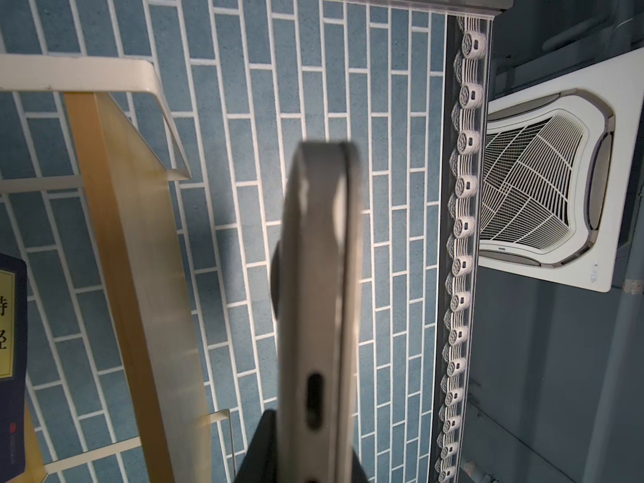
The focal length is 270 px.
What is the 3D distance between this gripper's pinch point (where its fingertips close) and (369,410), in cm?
56.4

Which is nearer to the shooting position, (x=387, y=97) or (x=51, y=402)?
(x=51, y=402)

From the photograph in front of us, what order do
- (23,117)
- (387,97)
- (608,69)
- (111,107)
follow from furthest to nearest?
1. (608,69)
2. (387,97)
3. (23,117)
4. (111,107)

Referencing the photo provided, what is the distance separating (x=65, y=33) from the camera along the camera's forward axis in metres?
0.312

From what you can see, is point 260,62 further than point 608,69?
No

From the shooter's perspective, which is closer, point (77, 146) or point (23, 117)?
point (77, 146)

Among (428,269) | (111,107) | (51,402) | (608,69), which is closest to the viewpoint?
(111,107)

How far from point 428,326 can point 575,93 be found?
3.881ft

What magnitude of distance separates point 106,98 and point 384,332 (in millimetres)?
543

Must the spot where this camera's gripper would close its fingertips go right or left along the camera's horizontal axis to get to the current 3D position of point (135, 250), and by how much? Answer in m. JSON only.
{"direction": "left", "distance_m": 0.083}

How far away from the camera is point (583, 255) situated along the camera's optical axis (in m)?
1.275

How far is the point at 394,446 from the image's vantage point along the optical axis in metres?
0.615

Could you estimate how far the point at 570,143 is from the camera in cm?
120.8

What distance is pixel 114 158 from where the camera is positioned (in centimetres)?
11.7

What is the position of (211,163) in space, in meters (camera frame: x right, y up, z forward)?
(-0.164, 0.106, 0.391)

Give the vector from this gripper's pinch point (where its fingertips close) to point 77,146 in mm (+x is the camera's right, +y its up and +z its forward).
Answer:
(-91, 92, 12)

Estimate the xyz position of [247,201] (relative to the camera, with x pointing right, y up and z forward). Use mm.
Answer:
(-119, 58, 419)

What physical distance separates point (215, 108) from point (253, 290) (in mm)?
262

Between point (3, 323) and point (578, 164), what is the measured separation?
5.502 feet

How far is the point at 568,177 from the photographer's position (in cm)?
123.5

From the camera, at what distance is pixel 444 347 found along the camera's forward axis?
61.9 cm

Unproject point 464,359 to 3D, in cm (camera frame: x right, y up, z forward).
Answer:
(32.8, -25.8, 64.5)

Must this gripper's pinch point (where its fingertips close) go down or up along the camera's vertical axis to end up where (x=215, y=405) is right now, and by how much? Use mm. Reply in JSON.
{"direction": "down", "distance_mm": 206}

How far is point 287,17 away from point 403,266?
1.423ft

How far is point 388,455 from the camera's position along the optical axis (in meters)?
0.611

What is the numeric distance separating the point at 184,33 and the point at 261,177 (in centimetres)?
19.7

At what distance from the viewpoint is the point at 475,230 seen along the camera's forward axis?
23.77 inches
